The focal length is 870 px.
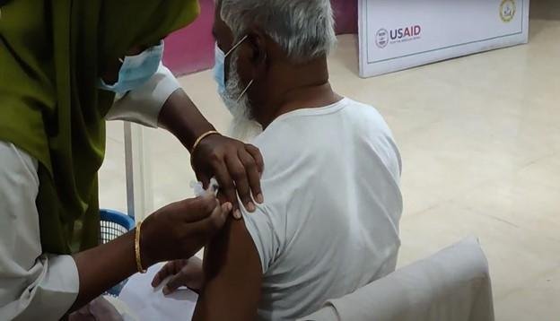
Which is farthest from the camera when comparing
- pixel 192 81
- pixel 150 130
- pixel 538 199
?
pixel 192 81

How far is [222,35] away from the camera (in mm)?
1673

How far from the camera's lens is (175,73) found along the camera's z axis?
4.80 metres

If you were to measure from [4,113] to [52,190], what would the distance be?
185mm

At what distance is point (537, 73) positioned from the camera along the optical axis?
4.79 meters

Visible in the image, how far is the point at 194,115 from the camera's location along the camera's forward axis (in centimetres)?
188

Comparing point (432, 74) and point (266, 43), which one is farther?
point (432, 74)

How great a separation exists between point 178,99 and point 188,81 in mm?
2869

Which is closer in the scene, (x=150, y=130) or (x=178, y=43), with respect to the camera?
(x=150, y=130)

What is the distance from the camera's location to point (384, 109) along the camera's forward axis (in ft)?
14.0

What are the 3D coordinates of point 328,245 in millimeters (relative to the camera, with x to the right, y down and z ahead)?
(85, 148, 1508)

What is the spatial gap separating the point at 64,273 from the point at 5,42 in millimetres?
381

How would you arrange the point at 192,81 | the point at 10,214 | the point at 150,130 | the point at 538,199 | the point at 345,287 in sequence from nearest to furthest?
the point at 10,214 → the point at 345,287 → the point at 538,199 → the point at 150,130 → the point at 192,81

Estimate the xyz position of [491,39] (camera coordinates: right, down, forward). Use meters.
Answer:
(1.28, -0.73, 5.23)

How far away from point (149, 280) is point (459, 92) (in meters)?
2.87

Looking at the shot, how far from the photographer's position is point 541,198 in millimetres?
3326

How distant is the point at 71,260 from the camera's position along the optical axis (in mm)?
1429

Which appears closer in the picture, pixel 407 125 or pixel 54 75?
pixel 54 75

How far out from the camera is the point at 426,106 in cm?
431

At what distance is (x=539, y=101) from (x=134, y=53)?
3.22 metres

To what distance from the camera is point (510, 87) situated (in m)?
4.55

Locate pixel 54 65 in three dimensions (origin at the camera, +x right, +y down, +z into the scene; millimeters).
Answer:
(-356, -149, 1367)

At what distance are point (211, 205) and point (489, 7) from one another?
4160 mm
